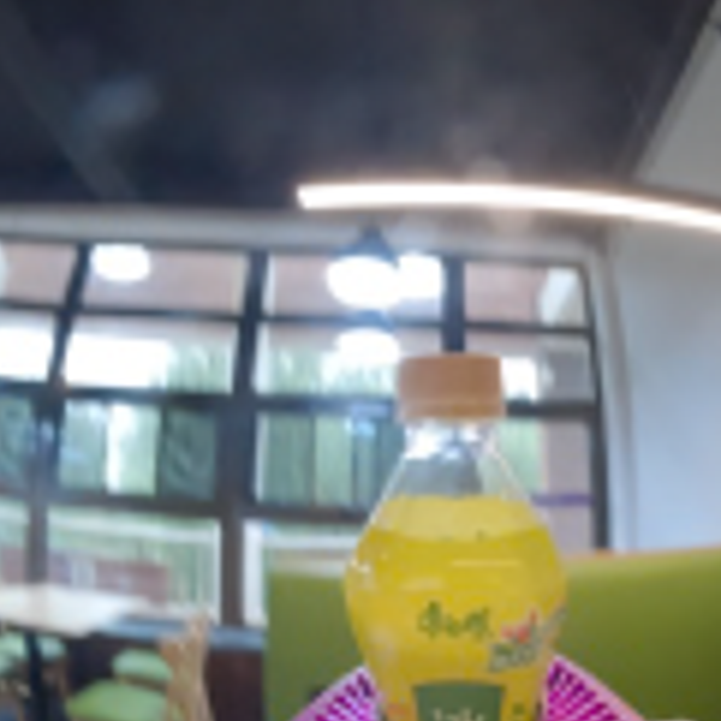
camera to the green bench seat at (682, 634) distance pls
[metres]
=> Approximately 0.925 metres.
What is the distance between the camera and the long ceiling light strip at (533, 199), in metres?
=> Approximately 1.079 metres.
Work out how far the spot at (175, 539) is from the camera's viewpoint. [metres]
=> Approximately 2.801 metres.
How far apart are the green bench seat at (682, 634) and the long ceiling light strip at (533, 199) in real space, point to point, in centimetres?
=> Approximately 108.1 centimetres.
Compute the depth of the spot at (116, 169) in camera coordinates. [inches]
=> Approximately 108.1 inches.
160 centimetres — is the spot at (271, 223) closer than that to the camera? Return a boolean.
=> False
